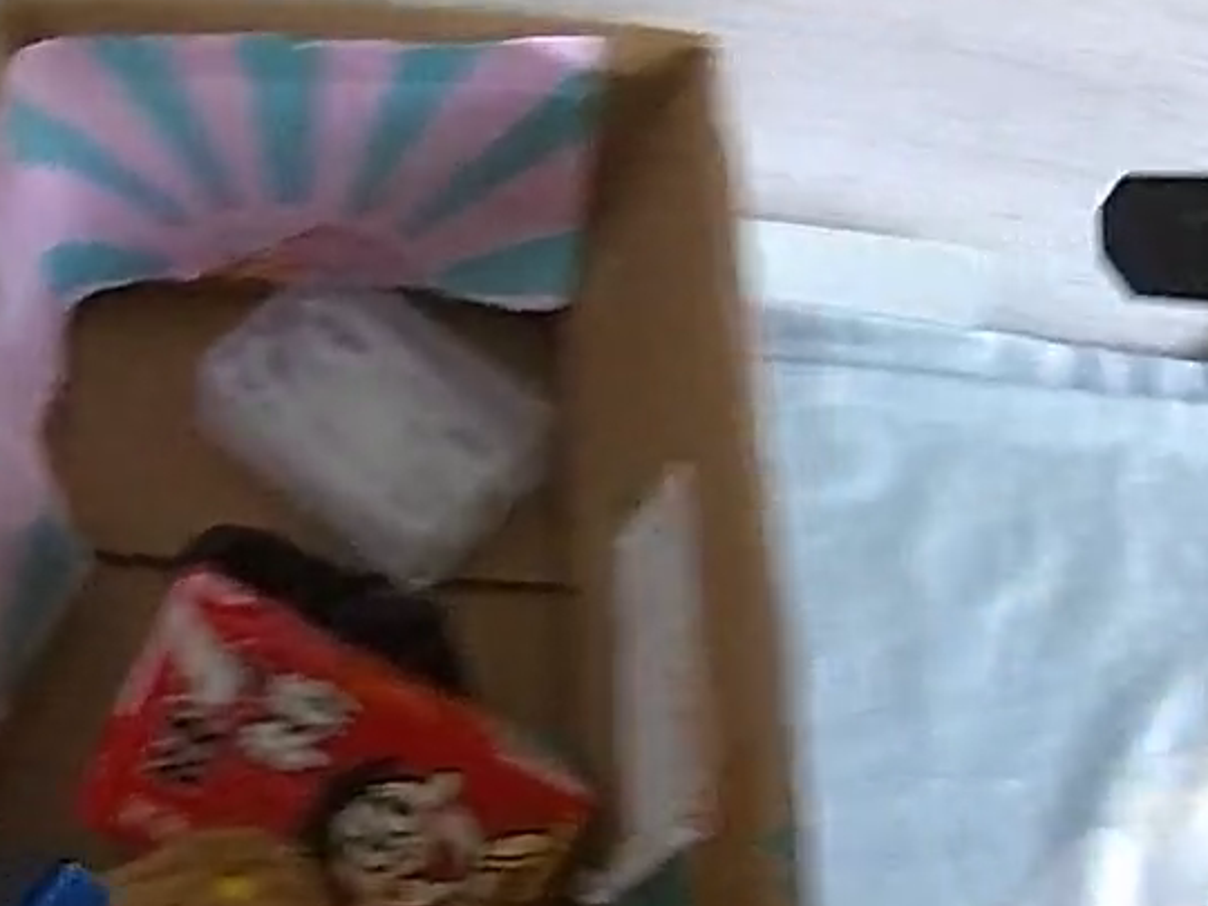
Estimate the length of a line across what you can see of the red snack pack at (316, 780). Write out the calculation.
Real size: about 8.9 cm
Opposite edges: (124, 684), (542, 893)
Size in the image = sqrt((542 - 124)^2 + (893 - 684)^2) = 467 px
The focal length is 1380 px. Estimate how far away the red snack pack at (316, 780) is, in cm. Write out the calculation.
Distance from the camera = focal length * real size / size in the image = 1380 * 8.9 / 467 = 26.3 cm
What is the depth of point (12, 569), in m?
0.272
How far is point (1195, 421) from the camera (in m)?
0.399
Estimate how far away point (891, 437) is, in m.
0.382
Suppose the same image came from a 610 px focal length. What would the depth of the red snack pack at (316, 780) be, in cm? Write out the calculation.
Distance from the camera = focal length * real size / size in the image = 610 * 8.9 / 467 = 11.6 cm
